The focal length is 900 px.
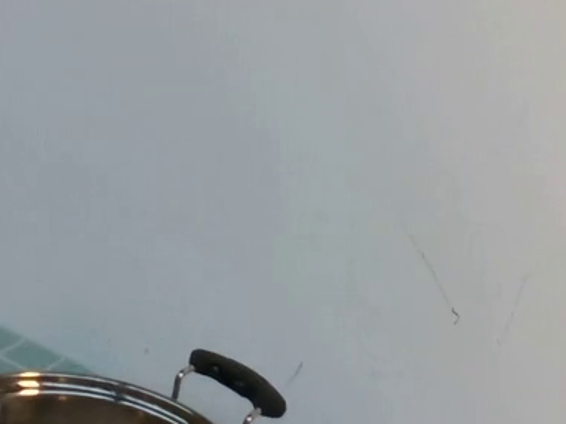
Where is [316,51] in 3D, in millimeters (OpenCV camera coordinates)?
(24, -114, 652)

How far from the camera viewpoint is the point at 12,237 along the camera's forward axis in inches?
33.44

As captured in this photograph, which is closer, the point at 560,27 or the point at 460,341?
the point at 560,27

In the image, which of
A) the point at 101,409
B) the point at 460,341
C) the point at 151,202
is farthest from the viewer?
the point at 151,202

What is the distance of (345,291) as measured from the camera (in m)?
0.696

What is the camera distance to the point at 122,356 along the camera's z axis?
2.713 ft

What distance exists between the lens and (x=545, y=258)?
615mm

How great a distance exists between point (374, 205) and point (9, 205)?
364 mm

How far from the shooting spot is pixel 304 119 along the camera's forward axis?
67.3 centimetres

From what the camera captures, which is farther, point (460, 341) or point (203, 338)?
point (203, 338)

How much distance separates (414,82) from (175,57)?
195mm

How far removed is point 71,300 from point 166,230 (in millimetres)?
140

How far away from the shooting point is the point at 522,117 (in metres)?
0.597

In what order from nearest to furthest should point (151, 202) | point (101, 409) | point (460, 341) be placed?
1. point (101, 409)
2. point (460, 341)
3. point (151, 202)

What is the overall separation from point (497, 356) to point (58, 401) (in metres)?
0.311

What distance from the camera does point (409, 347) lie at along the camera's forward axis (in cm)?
68.2

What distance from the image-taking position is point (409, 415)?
27.52 inches

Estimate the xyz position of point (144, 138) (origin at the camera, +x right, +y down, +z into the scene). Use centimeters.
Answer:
(-11.4, -6.0, 74.9)

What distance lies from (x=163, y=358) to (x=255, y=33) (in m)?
0.307

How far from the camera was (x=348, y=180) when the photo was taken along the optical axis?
669mm

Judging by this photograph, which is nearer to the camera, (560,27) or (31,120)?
(560,27)

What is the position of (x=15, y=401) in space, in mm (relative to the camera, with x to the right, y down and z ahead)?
(-163, 115, 544)

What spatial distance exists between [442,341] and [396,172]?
0.132m
